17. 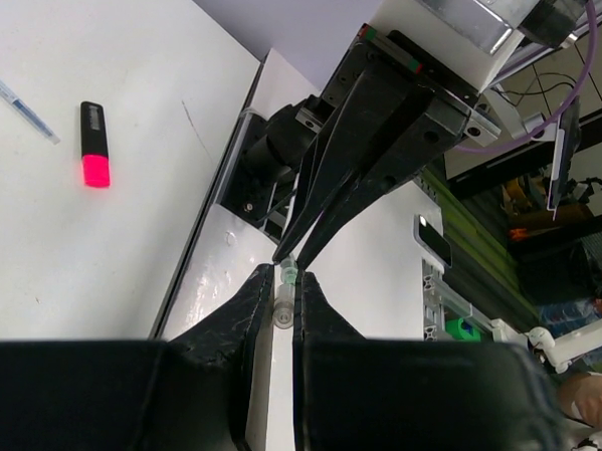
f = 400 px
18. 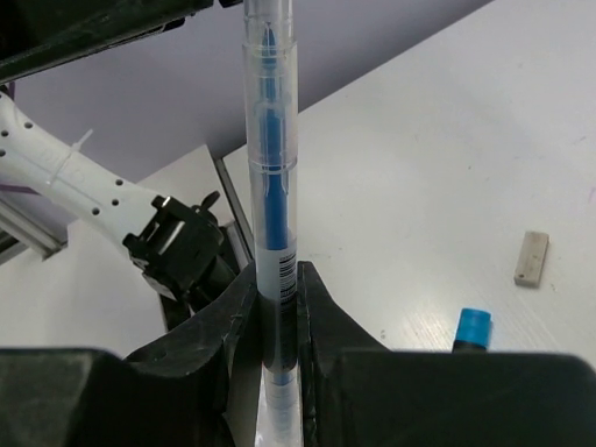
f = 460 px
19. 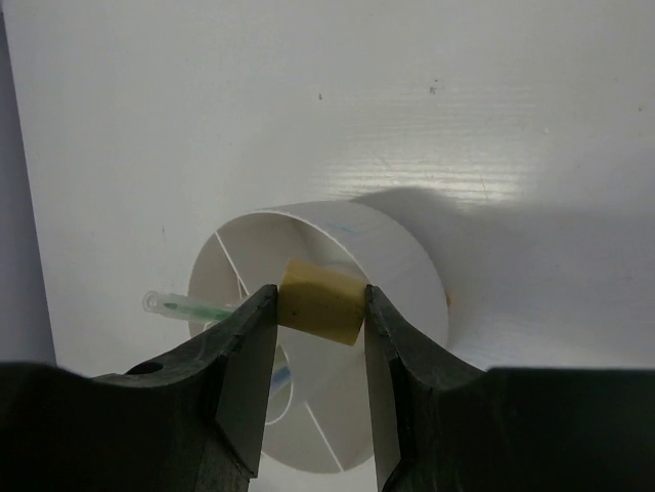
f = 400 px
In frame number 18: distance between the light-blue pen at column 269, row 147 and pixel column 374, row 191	0.480 m
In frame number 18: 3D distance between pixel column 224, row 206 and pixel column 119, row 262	0.176 m
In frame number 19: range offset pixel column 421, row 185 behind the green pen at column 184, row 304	0.097 m
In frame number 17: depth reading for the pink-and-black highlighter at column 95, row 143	0.437 m
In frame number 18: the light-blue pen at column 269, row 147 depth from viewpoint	0.089 m
